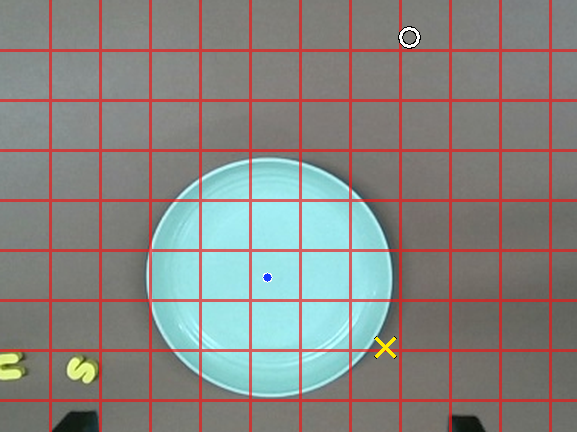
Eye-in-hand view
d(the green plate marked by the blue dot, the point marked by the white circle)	0.228 metres
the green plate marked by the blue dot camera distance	0.501 metres
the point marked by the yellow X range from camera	0.509 metres
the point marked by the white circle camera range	0.468 metres
